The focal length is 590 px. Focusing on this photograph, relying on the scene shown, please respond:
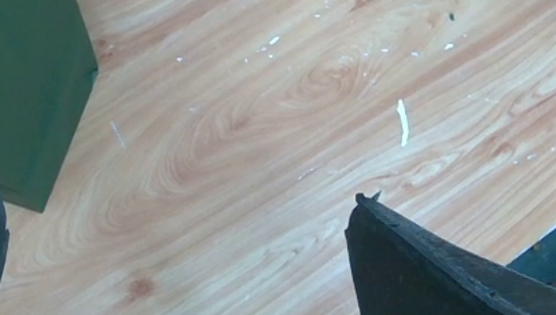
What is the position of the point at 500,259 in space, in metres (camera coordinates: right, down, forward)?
(0.138, 0.064, 0.403)

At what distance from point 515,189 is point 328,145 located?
0.409ft

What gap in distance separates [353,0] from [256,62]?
9.1 cm

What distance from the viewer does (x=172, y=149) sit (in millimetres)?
398

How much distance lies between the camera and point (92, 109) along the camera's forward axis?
400 millimetres

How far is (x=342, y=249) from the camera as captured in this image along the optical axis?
15.41 inches

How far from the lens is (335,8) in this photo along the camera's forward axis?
1.474ft

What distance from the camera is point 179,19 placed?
43.0 centimetres

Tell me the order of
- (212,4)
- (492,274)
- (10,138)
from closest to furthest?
1. (492,274)
2. (10,138)
3. (212,4)

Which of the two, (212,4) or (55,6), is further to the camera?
(212,4)

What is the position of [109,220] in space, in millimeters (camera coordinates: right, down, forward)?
(-110, 41, 377)

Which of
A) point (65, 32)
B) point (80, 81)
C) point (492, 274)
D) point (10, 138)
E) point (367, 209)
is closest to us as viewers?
point (492, 274)

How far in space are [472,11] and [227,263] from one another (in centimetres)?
26.1

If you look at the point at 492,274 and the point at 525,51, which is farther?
the point at 525,51

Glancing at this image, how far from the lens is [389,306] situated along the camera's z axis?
0.413 feet

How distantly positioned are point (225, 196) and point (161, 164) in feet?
0.158

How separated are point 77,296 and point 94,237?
0.038 metres

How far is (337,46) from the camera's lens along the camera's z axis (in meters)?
0.439

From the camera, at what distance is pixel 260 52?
43.0 centimetres

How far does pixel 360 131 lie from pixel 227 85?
0.097 metres

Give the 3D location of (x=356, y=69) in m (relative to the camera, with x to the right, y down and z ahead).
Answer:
(0.054, -0.063, 0.434)

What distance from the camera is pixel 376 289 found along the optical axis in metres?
0.133
